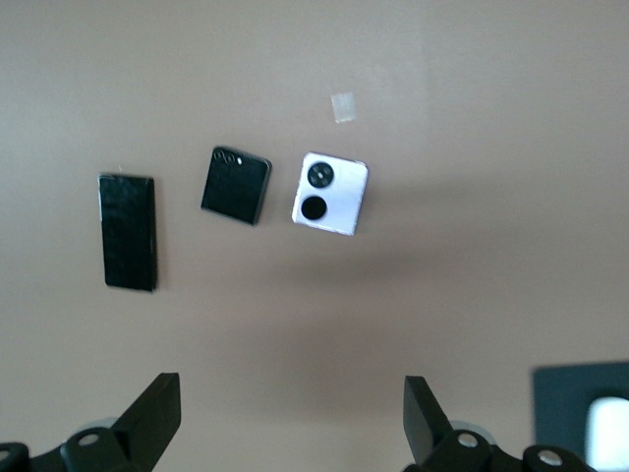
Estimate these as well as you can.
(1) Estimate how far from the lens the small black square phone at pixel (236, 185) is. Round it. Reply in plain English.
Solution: The small black square phone at pixel (236, 185) lies at roughly 46 cm from the camera.
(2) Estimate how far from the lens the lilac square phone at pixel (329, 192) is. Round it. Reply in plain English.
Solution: The lilac square phone at pixel (329, 192) lies at roughly 45 cm from the camera.
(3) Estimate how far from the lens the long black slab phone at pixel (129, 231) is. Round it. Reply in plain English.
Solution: The long black slab phone at pixel (129, 231) lies at roughly 50 cm from the camera.
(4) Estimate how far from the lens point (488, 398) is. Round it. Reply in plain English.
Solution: Point (488, 398) lies at roughly 51 cm from the camera.
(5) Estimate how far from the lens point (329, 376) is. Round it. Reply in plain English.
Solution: Point (329, 376) lies at roughly 53 cm from the camera.
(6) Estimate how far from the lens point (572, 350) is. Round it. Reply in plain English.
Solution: Point (572, 350) lies at roughly 48 cm from the camera.
